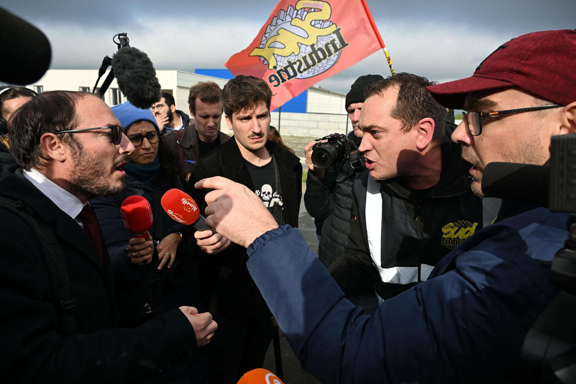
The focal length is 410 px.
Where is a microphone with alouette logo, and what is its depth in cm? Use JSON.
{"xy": [184, 209], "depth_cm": 96.1}
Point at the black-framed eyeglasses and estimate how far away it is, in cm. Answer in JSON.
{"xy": [478, 117], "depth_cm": 63.5}
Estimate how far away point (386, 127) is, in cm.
95.8
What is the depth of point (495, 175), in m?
0.41
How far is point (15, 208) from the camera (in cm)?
65.7
